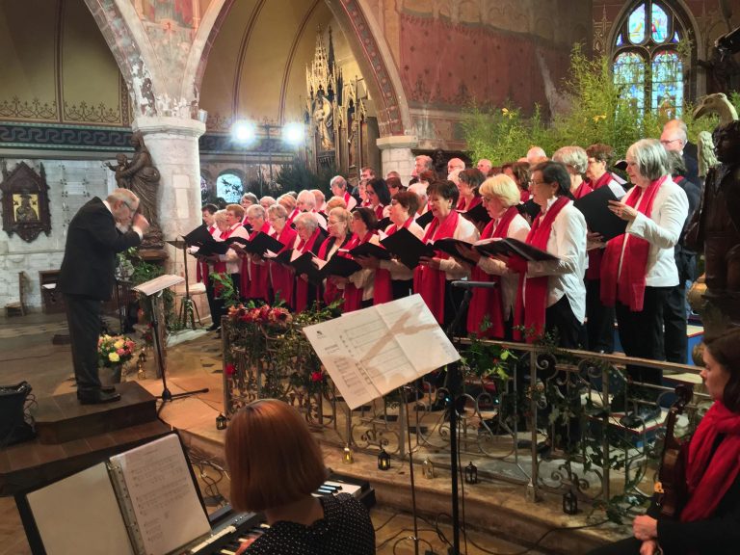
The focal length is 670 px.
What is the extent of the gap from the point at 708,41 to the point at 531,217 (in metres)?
13.0

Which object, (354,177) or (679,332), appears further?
(354,177)

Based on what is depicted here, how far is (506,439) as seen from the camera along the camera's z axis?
13.7ft

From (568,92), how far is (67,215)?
430 inches

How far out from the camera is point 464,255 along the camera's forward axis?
4262 millimetres

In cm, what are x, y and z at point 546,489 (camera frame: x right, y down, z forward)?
(92, 110, 346)

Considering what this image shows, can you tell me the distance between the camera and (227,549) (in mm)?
2443

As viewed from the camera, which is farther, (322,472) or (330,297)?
(330,297)

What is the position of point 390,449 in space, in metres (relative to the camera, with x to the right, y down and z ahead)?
(0.13, 1.08, 4.18)

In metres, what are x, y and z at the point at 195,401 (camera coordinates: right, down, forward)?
(-1.51, 1.07, 5.73)

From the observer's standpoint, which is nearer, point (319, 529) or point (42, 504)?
point (319, 529)

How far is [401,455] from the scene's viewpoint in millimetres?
3959

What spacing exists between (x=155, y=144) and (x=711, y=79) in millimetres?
12125

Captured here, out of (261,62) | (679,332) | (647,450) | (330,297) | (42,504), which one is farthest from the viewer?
(261,62)

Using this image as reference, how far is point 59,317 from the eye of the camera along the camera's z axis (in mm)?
11938

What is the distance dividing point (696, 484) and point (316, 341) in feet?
4.44

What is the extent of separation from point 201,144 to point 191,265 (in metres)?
5.18

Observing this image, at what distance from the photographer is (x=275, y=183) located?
1441 cm

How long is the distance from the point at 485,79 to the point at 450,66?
0.99 m

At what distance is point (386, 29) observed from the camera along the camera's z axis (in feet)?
38.7

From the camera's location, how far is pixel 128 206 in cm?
500

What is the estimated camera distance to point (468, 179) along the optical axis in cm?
544

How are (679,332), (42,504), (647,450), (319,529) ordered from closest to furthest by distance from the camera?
(319,529)
(42,504)
(647,450)
(679,332)
